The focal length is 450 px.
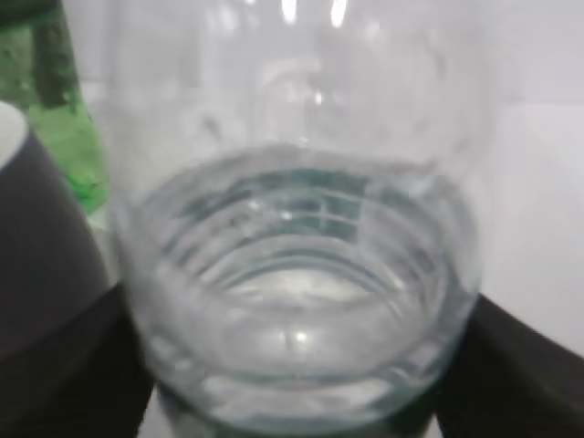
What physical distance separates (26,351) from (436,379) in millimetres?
84

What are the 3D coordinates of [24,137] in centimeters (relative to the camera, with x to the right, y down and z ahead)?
(-7.2, -1.7, 12.1)

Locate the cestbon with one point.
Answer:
[301,237]

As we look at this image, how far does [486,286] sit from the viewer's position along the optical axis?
0.568 ft

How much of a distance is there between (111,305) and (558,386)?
8.1 cm

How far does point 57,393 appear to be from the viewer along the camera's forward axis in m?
0.07

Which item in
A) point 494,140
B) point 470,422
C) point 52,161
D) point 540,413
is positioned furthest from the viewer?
point 494,140

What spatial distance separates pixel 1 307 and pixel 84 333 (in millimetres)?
44

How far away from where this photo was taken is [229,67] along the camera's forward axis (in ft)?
1.12

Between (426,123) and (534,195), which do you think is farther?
(426,123)

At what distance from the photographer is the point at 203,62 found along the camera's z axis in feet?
1.14

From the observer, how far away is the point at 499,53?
30.4 cm

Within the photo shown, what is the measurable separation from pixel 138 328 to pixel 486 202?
0.17 m

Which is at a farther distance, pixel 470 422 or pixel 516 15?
pixel 516 15

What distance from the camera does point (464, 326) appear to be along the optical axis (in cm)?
9.0

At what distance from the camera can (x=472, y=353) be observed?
8.6cm

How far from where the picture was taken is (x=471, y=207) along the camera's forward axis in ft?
0.72

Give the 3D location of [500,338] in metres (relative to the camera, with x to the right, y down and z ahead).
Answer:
(0.037, 0.025, 0.081)
